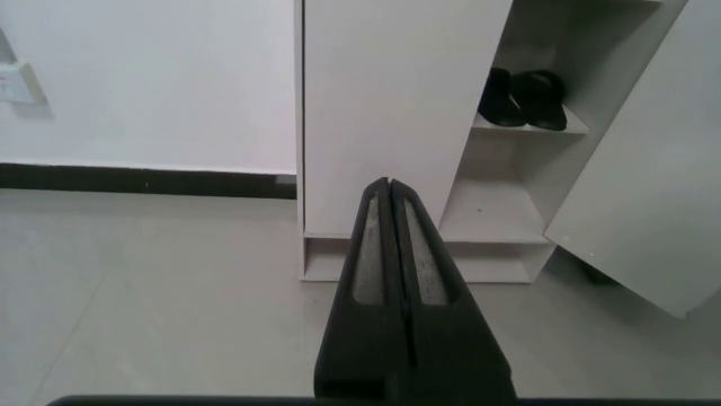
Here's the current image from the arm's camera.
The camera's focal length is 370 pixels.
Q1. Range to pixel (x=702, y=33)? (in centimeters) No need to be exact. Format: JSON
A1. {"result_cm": 47}

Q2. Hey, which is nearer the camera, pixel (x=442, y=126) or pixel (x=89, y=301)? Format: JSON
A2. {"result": "pixel (x=442, y=126)"}

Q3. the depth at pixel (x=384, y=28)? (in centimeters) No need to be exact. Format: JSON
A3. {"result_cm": 44}

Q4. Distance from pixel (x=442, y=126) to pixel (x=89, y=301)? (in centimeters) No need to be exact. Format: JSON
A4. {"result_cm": 72}

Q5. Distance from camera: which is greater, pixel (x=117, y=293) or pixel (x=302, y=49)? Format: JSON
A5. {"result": "pixel (x=117, y=293)"}

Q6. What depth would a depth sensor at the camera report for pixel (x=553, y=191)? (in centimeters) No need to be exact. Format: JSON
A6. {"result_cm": 74}

